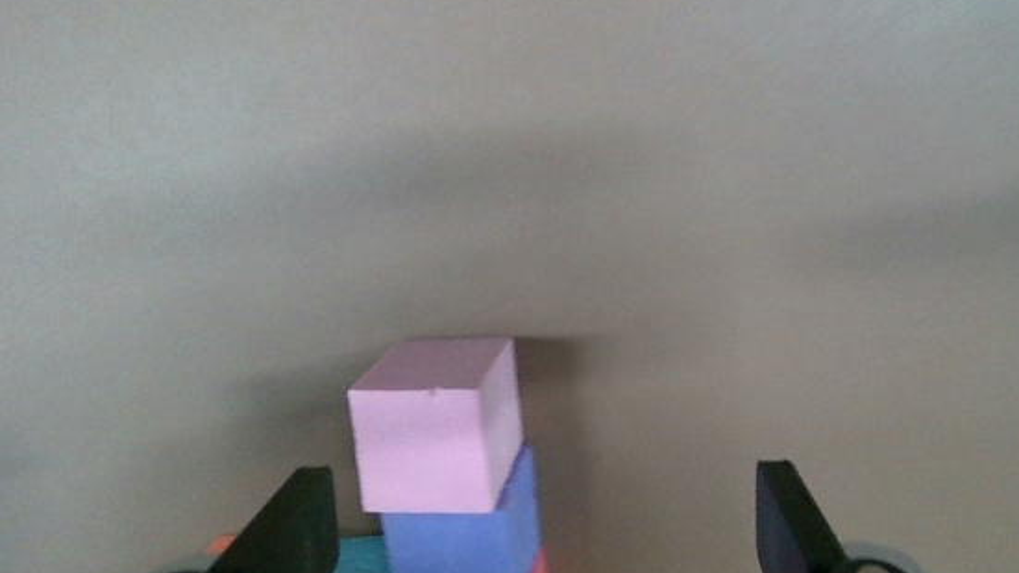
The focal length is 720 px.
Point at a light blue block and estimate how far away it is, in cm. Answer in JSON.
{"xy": [457, 564], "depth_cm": 32.4}
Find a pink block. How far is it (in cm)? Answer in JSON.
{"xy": [433, 407], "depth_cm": 30.7}
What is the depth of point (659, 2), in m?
0.324
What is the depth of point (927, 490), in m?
0.355
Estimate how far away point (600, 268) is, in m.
0.352
